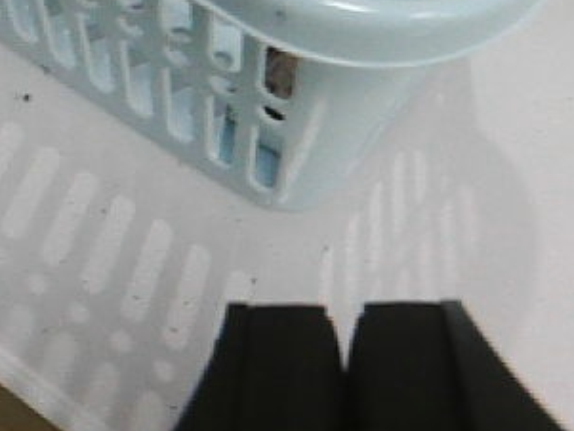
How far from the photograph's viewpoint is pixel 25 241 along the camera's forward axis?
0.379m

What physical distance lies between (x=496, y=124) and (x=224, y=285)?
149 mm

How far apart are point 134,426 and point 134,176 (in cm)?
10.1

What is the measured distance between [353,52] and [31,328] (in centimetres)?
19.8

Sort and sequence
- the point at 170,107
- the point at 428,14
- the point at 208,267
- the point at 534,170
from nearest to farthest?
the point at 428,14 → the point at 170,107 → the point at 208,267 → the point at 534,170

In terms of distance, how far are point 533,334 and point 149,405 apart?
156mm

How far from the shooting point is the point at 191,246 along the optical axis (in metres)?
0.386

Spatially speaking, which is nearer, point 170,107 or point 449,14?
point 449,14

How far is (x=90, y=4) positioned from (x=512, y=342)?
21.2 centimetres

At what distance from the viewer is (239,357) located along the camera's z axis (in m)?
0.105

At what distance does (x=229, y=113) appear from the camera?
34.7cm

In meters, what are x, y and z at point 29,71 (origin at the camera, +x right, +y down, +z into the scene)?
(-0.111, -0.063, 0.409)

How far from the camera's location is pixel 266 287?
0.383 m

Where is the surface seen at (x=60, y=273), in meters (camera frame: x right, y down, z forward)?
(-0.088, 0.022, 0.376)

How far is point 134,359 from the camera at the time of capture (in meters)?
0.365

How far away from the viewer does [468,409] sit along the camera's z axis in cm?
9.1

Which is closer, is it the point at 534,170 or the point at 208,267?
the point at 208,267

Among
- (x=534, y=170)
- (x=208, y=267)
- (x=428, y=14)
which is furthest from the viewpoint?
(x=534, y=170)

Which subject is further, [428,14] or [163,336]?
[163,336]

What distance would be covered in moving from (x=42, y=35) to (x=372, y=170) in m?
0.149

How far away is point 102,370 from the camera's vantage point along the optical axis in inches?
14.27

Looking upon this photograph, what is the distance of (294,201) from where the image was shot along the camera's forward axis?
37.8cm

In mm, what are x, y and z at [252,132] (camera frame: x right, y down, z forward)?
(-12, -29, 328)
